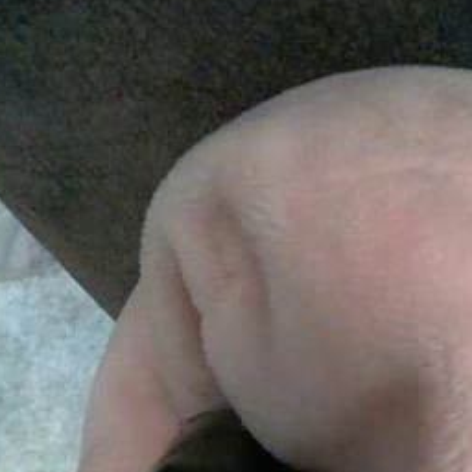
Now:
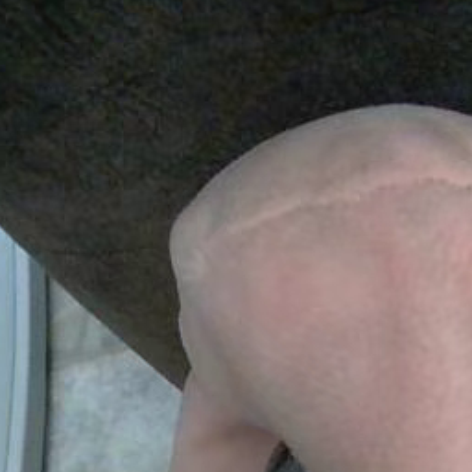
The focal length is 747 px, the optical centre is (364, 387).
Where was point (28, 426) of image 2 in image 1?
out of view
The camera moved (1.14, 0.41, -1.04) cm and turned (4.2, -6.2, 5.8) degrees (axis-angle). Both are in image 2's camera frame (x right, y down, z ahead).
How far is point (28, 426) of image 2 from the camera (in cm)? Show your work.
In image 1: out of view, so can't triangulate
Depth by eye ~ 36.5 cm
